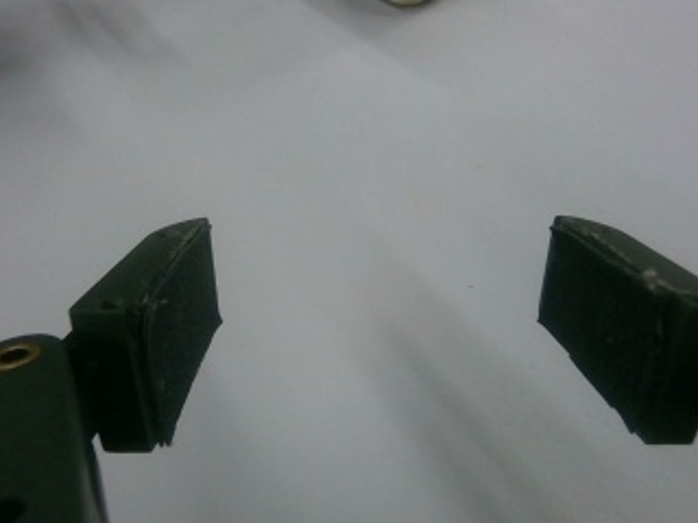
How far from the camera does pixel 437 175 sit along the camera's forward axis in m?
0.210

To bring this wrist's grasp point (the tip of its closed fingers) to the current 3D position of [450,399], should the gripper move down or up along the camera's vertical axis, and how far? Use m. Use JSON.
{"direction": "down", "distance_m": 0.039}

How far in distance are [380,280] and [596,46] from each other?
16.8 centimetres

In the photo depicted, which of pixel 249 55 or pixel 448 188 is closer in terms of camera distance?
pixel 448 188

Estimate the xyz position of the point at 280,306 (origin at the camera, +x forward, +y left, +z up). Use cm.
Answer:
(18.8, 2.7, -1.8)

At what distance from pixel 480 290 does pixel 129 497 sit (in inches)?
5.55

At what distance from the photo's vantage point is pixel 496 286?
0.175m

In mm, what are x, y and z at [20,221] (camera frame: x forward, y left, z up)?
(246, 172, 21)

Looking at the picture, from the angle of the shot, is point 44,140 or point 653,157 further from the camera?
point 44,140

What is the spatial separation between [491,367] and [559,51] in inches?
6.86

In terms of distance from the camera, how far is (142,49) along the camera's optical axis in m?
0.315

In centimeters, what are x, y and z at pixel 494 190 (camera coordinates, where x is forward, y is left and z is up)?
(19.9, -6.1, 3.0)

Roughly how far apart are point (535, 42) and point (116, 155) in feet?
0.763

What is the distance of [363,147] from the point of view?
0.746ft

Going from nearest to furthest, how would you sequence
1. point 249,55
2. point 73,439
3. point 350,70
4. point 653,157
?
point 73,439
point 653,157
point 350,70
point 249,55

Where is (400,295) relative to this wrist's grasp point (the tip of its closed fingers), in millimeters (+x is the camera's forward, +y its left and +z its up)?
(68, -11, -6)

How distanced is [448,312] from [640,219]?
0.269ft

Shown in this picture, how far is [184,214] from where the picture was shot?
0.225m

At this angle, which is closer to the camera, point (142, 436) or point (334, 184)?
point (142, 436)

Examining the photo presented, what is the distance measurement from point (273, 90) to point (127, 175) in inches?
3.60

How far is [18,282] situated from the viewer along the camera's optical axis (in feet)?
0.729

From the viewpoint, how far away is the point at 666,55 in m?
0.225

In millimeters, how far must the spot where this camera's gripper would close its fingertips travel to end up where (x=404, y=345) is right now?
62

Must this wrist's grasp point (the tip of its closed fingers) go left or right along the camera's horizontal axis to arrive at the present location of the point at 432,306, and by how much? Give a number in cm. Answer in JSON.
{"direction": "right", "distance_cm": 2.3}

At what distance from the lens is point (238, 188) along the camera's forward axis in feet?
0.747

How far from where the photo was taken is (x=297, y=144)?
9.33 inches

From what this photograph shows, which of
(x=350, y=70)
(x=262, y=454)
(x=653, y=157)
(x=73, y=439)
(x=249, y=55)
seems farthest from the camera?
(x=249, y=55)
